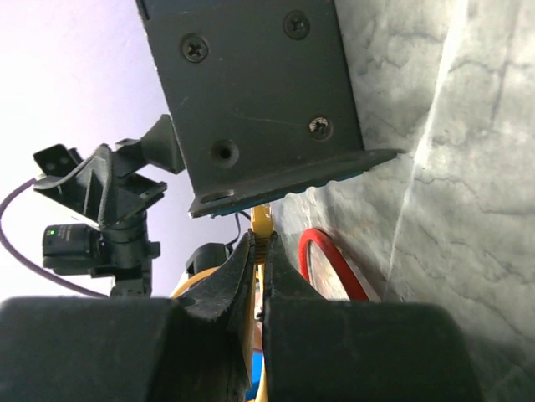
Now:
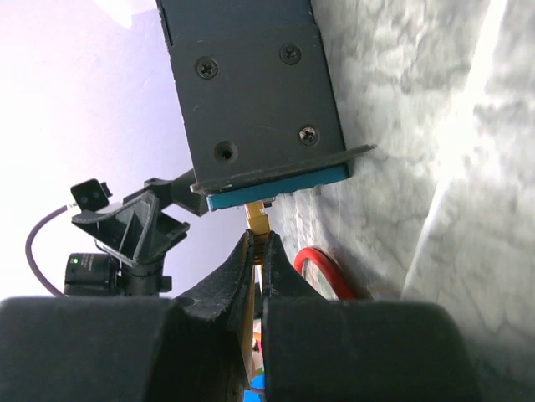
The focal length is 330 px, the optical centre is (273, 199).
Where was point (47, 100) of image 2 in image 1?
[24, 66]
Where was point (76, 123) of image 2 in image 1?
[58, 90]
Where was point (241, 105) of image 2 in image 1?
moved
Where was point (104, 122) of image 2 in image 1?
[89, 88]
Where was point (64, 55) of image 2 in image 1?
[37, 14]
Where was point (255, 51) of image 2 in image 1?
moved
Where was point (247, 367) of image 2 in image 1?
on the gripper
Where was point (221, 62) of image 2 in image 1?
moved
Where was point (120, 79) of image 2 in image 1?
[101, 40]
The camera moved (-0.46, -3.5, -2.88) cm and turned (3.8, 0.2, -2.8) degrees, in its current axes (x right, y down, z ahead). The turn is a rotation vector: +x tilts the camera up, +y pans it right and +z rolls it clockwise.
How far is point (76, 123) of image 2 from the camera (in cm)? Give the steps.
Same point in image 1: (58, 90)
Lens distortion: small
With the camera's turn undone = (58, 90) rotated by (-3.8, -0.2, 2.8) degrees = (66, 103)
Shift in y = 103 - 123 = -20 px
Pixels from centre = 103 - 199 = -96 px
Depth = (focal length · move down - pixels from centre · move ahead) / shift = (330 · (-3.5) - (-96) · (-2.88)) / (-20) = (-1155 - 276.48) / (-20) = -1431.48 / (-20) = 71.6 cm
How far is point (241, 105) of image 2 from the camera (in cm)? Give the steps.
Same point in image 1: it moved, so can't triangulate
Depth by eye ≈ 9.4 cm
